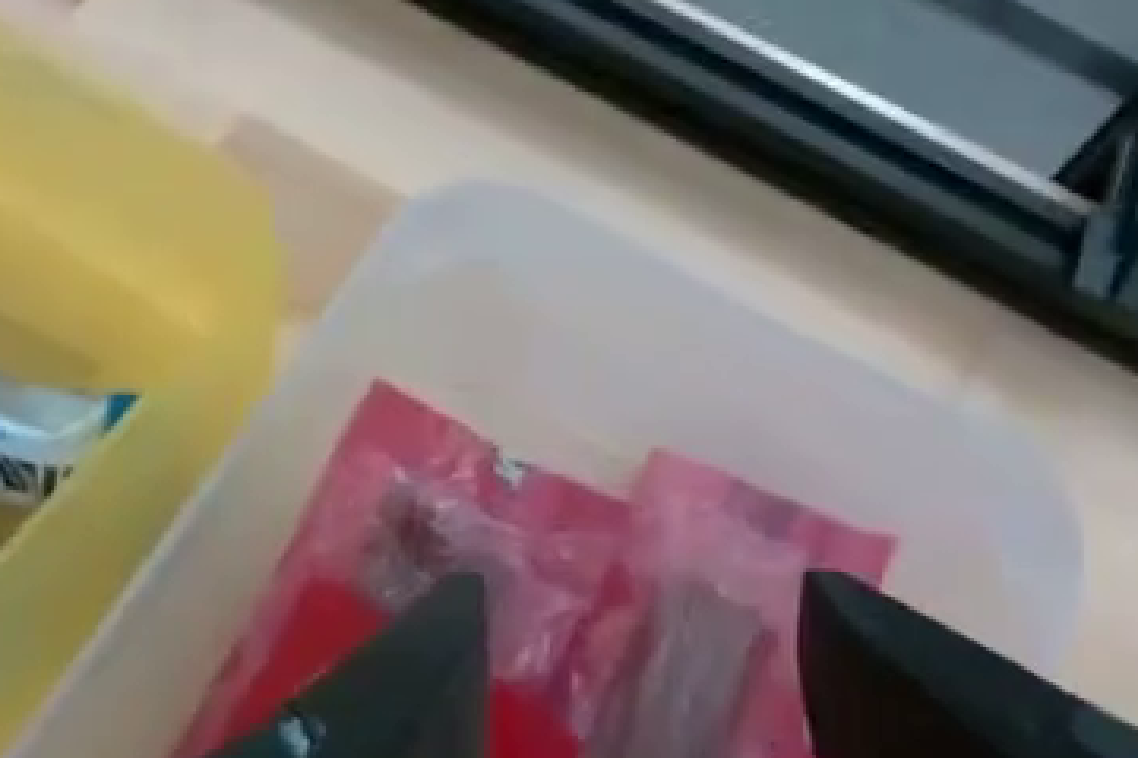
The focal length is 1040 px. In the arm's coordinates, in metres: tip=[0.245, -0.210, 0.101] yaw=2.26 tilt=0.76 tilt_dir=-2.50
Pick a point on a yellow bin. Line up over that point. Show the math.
Yellow bin: pixel (77, 273)
Going straight down, the gripper lands at: (614, 723)
Offset right in the picture ≈ -0.120 m
Offset up in the picture ≈ 0.105 m
Picture right, in the arm's axes = (cos(yaw), sin(yaw)) = (cos(2.26), sin(2.26)) = (-0.636, 0.772)
Picture up, in the arm's axes = (-sin(yaw), cos(yaw)) = (-0.772, -0.636)
Move = offset right · picture right + offset up · picture up = -0.120 · (-0.636, 0.772) + 0.105 · (-0.772, -0.636) = (-0.005, -0.159) m
Target = tip + move = (0.245, -0.210) + (-0.005, -0.159) = (0.240, -0.369) m
Distance to move = √((-0.005)² + (-0.159)²) = 0.159 m
Already lined up (within 0.02 m)? 0.159 ≥ 0.02, so no
